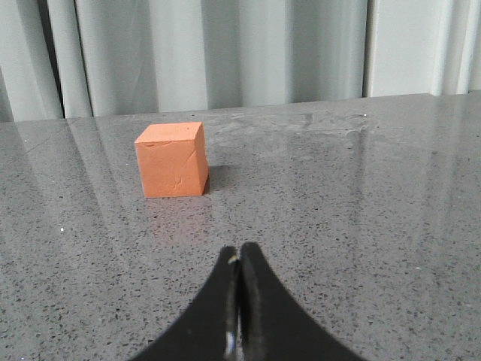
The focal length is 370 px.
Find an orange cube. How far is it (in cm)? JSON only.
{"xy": [169, 150], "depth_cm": 36.3}
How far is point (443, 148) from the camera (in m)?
0.450
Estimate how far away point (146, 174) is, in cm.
37.4
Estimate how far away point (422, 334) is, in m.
0.203
